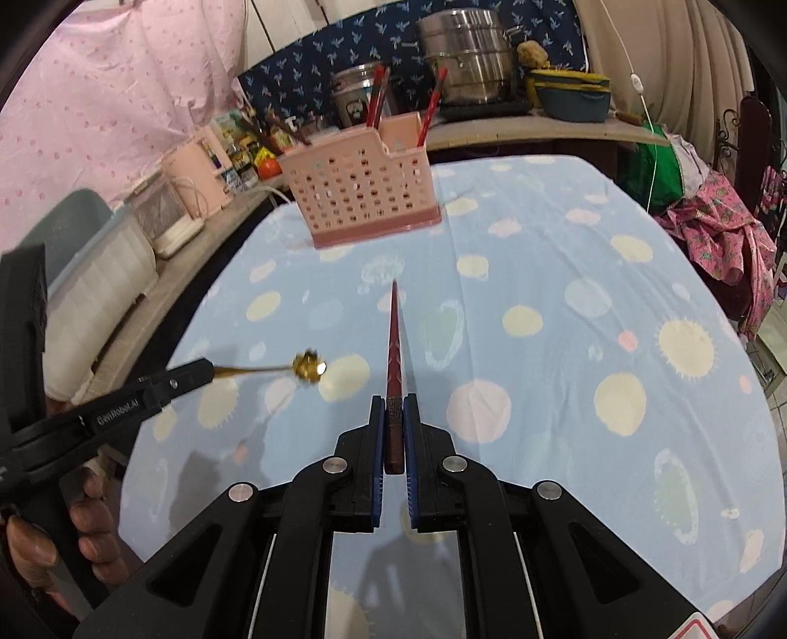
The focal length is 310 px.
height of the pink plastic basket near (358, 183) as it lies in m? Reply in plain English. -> The pink plastic basket near (358, 183) rises 0.135m from the table.
